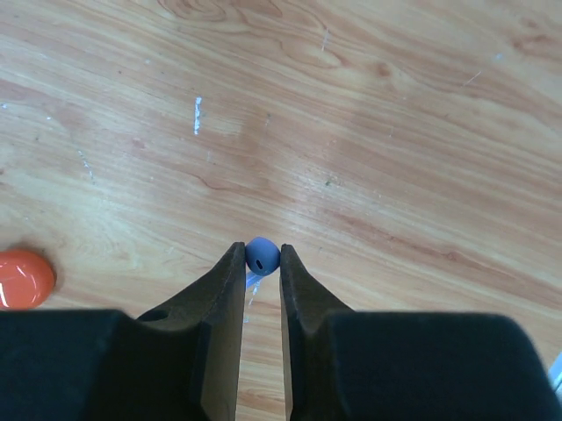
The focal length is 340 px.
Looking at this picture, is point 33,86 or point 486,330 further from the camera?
point 33,86

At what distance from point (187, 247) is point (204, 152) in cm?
7.7

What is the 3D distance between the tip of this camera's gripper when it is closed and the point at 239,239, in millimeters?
124

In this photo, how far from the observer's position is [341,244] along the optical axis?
276 millimetres

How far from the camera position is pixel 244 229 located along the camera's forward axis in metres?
0.269

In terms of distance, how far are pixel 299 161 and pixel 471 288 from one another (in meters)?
0.187

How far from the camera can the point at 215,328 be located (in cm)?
6.7

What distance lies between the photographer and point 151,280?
277mm

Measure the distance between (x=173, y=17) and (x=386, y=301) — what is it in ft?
0.893

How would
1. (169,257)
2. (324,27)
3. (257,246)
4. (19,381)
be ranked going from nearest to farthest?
1. (19,381)
2. (257,246)
3. (324,27)
4. (169,257)

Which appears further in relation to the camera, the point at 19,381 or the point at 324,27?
the point at 324,27

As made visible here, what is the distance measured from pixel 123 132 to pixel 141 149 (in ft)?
0.055

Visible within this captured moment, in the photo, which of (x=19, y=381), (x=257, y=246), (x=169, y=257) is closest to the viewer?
(x=19, y=381)

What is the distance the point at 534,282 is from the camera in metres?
0.296

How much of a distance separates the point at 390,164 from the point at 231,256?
17.7cm

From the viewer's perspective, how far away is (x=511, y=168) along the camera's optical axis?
0.266m

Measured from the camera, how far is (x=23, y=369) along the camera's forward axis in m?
0.031

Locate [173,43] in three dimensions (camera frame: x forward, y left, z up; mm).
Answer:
(230, 71, 112)

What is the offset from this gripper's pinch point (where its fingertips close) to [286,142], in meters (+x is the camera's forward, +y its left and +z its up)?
(0.103, -0.013, 0.068)

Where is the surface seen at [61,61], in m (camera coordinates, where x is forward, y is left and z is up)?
(0.229, 0.147, 0.099)

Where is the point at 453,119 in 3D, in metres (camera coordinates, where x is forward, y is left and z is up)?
(0.253, -0.131, 0.066)

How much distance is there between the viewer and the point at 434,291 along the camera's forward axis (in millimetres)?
293

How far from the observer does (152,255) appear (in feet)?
0.889

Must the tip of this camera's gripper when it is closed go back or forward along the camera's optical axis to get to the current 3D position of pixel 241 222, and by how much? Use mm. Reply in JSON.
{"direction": "forward", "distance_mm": 118}

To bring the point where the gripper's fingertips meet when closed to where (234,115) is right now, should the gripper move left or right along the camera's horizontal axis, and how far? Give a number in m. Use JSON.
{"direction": "left", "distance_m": 0.025}

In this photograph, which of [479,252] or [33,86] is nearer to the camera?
[33,86]

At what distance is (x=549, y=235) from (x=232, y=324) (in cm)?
30.8
